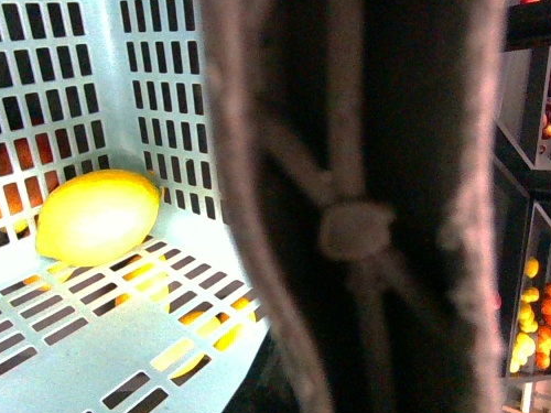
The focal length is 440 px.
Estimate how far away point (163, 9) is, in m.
0.27
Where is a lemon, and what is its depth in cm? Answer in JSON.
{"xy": [96, 217], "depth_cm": 29.2}
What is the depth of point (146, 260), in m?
0.31
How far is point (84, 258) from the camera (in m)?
0.30
